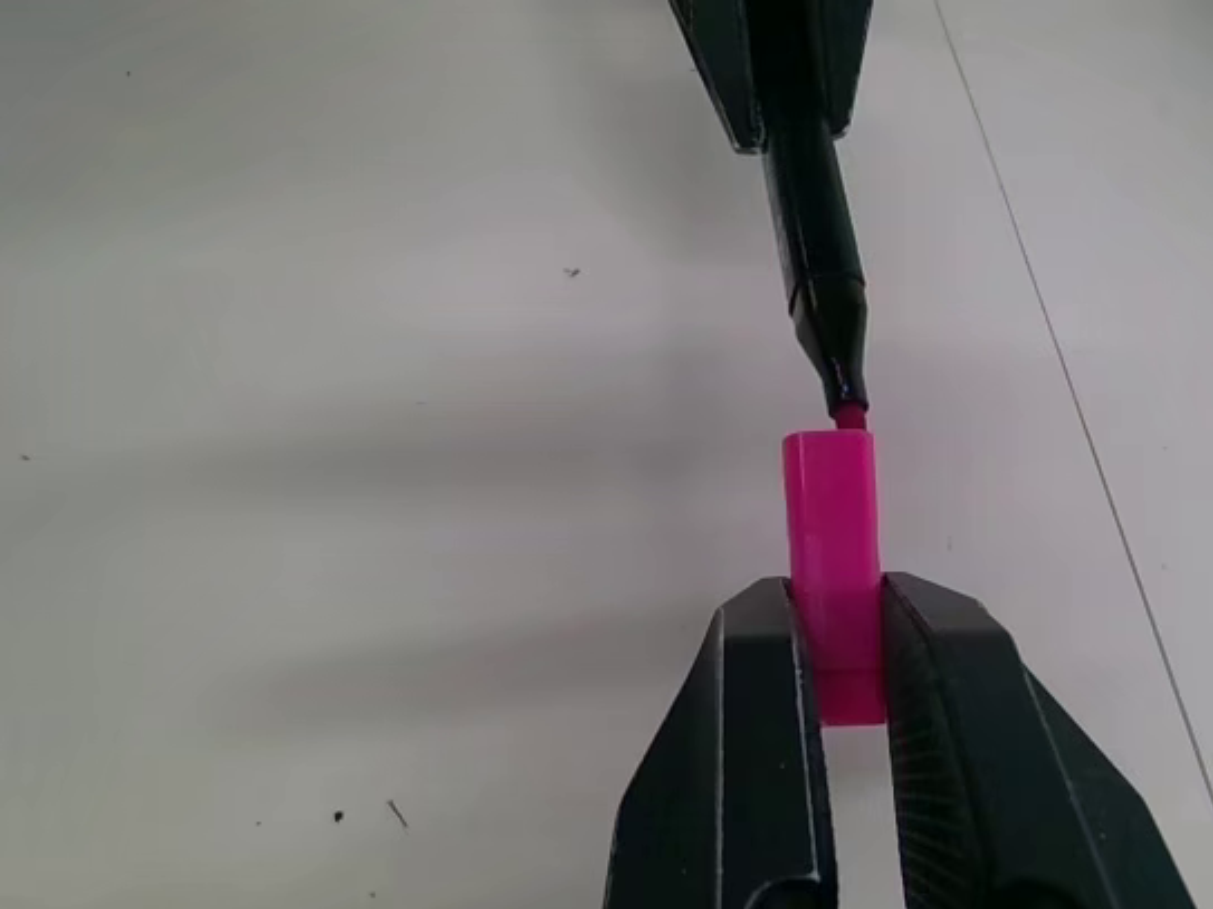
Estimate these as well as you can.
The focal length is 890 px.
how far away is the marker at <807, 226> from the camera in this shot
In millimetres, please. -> 136 millimetres.
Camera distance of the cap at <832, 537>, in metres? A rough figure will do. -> 0.10 metres.
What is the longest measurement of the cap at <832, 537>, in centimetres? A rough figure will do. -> 3 centimetres.
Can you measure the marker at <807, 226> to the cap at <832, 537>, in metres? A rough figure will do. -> 0.06 metres.
